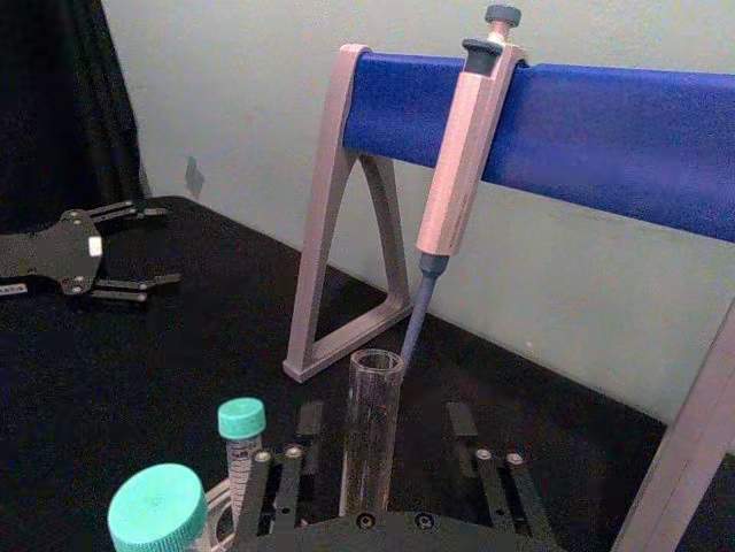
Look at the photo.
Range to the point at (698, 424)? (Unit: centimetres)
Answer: The camera is 21.0 centimeters from the point at (698, 424).
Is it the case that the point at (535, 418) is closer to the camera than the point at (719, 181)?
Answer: No
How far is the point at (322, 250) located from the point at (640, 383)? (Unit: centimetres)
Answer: They're about 29.3 centimeters apart.
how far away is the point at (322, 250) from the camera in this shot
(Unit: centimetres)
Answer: Somewhere near 37.0 centimeters.
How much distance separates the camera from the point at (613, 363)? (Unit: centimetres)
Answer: Close to 39.2 centimeters.
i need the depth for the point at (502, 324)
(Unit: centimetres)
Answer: Maybe 45.8 centimeters.
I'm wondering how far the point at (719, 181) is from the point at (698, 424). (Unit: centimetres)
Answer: Around 11.2 centimeters, point to point.
